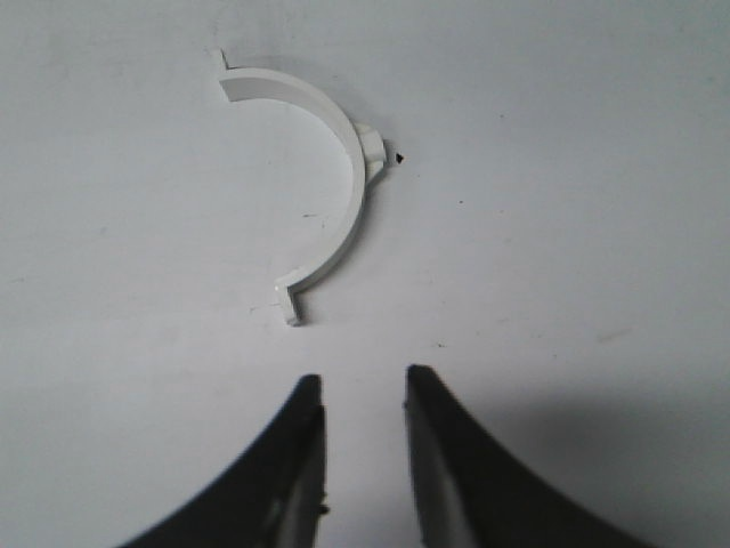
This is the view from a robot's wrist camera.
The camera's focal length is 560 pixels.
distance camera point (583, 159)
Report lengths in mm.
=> 306mm.
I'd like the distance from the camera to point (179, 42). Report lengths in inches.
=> 13.0in.
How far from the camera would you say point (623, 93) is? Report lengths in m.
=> 0.315m.
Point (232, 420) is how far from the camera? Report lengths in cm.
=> 27.6cm.
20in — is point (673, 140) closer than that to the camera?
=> Yes.
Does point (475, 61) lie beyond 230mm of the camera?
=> Yes.
